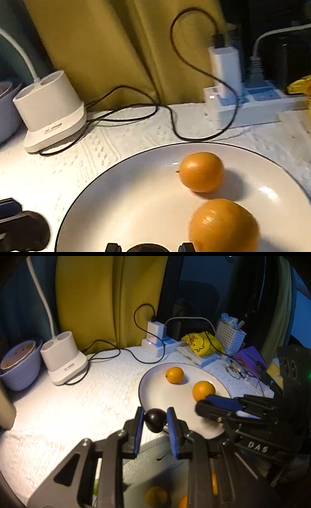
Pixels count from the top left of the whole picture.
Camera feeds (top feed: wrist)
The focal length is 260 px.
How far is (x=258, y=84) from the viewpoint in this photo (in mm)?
309

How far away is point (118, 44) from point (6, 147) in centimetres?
23.8

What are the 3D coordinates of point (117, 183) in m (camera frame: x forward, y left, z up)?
(0.212, 0.032, -0.048)

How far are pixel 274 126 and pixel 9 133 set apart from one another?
38.8cm

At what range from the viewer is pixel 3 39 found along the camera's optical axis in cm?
31.9

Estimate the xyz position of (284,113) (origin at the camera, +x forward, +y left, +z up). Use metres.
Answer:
(0.268, -0.147, 0.021)

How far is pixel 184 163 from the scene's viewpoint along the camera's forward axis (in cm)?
20.1

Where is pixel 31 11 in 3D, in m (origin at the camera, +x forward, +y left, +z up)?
(0.320, 0.176, 0.179)

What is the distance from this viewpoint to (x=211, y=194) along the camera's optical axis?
0.196m

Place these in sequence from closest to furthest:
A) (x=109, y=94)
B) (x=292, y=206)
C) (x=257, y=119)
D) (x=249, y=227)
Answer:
(x=249, y=227), (x=292, y=206), (x=257, y=119), (x=109, y=94)

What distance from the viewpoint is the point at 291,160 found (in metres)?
0.218

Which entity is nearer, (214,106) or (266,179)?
(266,179)

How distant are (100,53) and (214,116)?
176mm

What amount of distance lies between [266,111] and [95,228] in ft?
0.724

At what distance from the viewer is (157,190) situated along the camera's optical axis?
212 millimetres

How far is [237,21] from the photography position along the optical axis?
341 mm

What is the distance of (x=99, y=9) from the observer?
11.52 inches

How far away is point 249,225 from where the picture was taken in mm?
124

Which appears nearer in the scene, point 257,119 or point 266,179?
point 266,179

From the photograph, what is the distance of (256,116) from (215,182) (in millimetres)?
127

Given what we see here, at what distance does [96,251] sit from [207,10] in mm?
275

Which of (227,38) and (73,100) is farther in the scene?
(73,100)

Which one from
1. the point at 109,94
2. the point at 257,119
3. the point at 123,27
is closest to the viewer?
the point at 257,119
